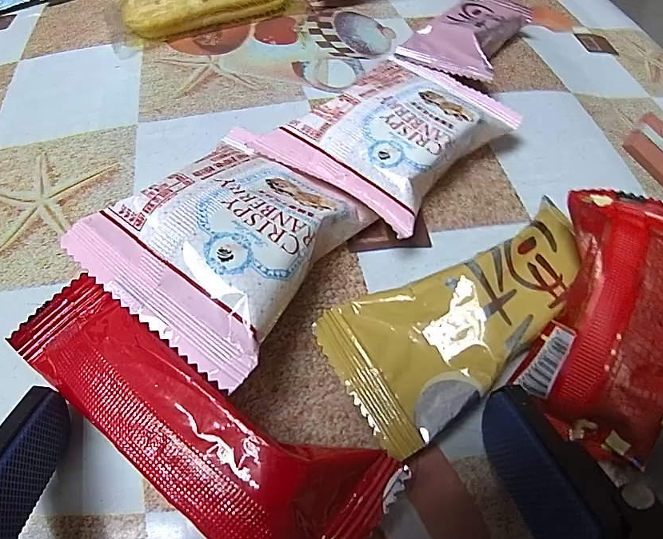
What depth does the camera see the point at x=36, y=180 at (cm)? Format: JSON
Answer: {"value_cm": 14.4}
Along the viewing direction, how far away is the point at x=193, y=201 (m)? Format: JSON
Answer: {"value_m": 0.109}
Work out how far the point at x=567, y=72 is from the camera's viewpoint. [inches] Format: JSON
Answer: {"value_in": 8.3}
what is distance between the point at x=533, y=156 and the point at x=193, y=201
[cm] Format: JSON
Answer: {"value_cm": 12.8}
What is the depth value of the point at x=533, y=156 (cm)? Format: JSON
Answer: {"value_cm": 17.1}
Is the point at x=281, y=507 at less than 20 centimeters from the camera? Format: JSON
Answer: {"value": true}
